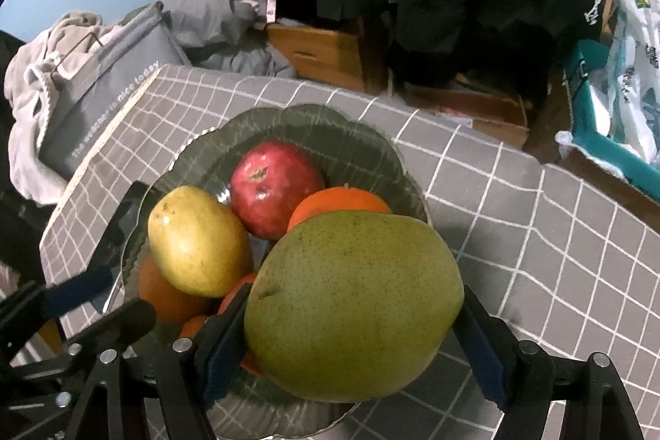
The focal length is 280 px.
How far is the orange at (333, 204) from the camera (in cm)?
15.6
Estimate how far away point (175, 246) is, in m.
0.13
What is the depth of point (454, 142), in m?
0.21
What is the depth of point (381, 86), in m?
0.75
